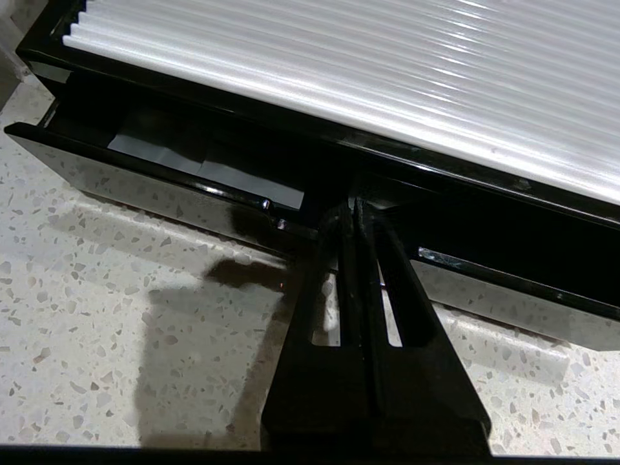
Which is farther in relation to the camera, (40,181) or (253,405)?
(40,181)

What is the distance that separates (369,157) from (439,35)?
0.049 meters

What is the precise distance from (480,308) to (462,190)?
5.1cm

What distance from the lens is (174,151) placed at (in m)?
0.159

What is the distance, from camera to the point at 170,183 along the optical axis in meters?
0.127

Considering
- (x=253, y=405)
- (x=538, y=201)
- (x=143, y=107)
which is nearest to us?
(x=538, y=201)

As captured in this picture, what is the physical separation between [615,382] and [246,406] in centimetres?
14.8

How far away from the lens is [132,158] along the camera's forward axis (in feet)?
0.418

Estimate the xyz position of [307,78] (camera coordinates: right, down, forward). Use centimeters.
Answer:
(-0.1, -4.6, 12.5)

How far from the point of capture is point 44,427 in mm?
152

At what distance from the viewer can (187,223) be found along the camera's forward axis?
180 mm

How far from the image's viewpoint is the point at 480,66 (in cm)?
12.9

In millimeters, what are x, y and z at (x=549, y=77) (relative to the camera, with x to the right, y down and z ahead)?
(74, -48, 129)

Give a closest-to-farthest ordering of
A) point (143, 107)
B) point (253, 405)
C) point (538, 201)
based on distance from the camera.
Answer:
1. point (538, 201)
2. point (143, 107)
3. point (253, 405)

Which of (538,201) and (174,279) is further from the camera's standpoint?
(174,279)

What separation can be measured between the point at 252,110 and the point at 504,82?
0.077 m

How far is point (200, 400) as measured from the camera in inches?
6.19

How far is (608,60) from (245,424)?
176mm

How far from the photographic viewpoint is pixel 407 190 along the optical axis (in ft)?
0.426

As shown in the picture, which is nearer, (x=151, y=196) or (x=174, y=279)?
(x=151, y=196)

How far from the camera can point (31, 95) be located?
0.652 feet

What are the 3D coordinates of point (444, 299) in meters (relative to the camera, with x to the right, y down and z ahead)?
(0.049, 0.024, 0.151)

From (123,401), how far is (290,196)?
9.9 centimetres
